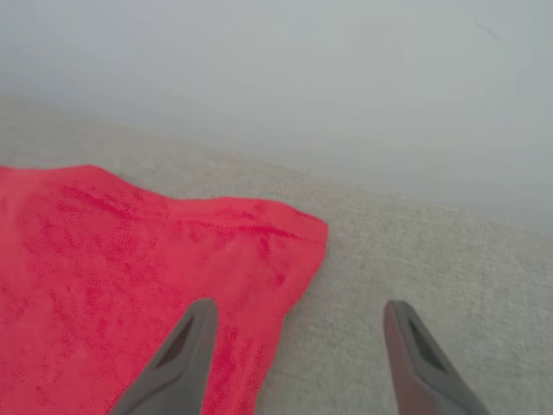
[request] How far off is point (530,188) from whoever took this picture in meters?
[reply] 0.364
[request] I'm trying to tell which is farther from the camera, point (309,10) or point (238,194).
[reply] point (309,10)
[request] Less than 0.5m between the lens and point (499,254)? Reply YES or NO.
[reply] YES
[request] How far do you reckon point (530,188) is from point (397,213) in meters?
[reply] 0.191
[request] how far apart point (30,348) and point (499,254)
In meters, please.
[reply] 0.247
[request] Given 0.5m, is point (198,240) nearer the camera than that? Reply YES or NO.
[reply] YES
